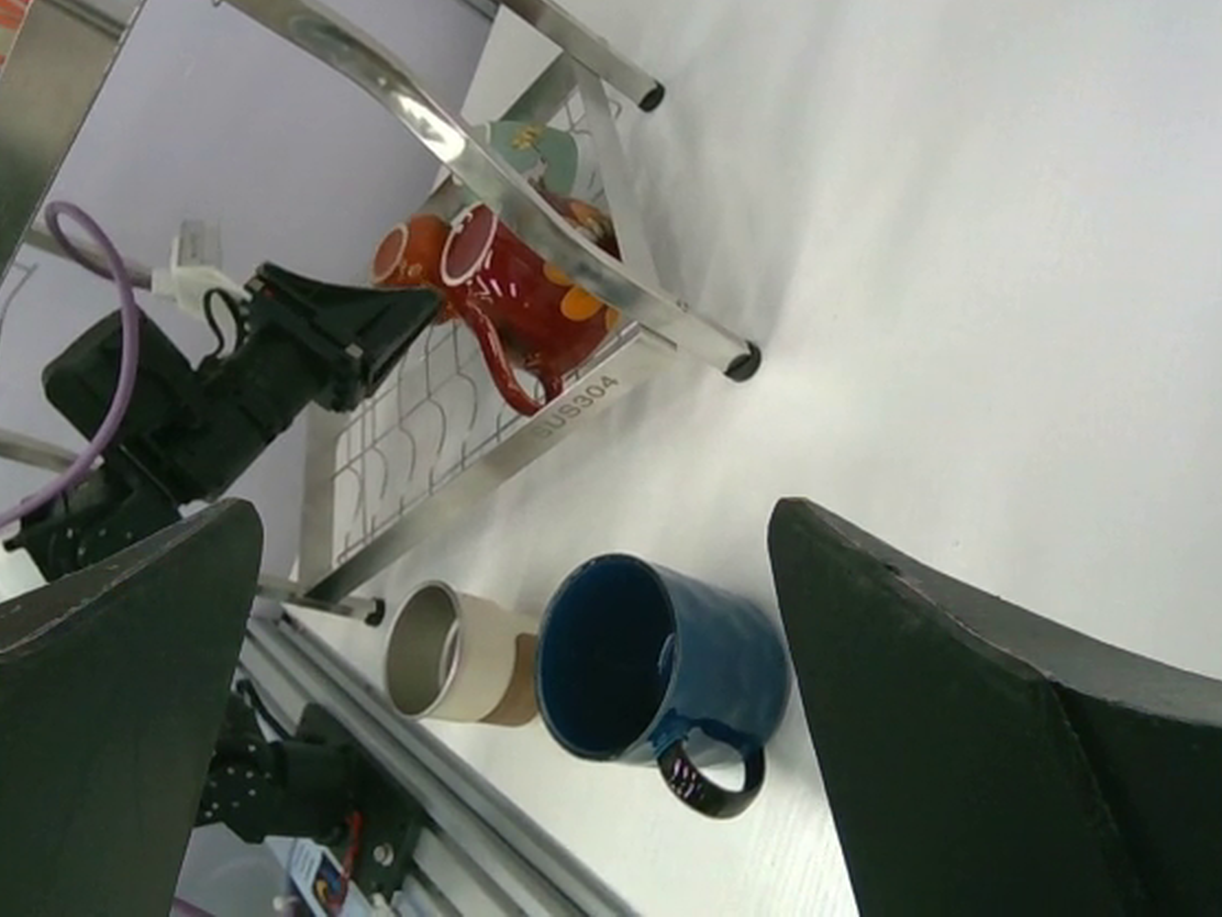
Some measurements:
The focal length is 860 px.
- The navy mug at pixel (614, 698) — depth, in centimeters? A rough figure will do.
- 42 cm
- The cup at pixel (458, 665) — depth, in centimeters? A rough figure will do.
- 46 cm
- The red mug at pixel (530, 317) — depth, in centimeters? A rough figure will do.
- 49 cm
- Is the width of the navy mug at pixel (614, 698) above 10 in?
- No
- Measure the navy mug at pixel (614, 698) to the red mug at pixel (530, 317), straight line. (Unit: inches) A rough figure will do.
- 8 in
